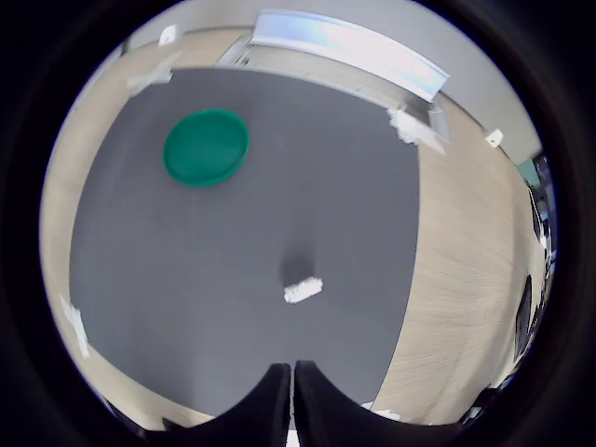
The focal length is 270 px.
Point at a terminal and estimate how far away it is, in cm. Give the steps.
Location: (304, 290)
Edges: (284, 298), (322, 281)
Size in pixels = √((322 - 284)² + (298 - 281)²) = 42 px
Real size ≈ 3.5 cm
Depth = focal length · real size / size in pixels = 270 · 3.5 / 42 = 22.5 cm
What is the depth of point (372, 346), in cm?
21.9
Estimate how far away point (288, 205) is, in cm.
22.7
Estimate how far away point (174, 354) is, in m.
0.178
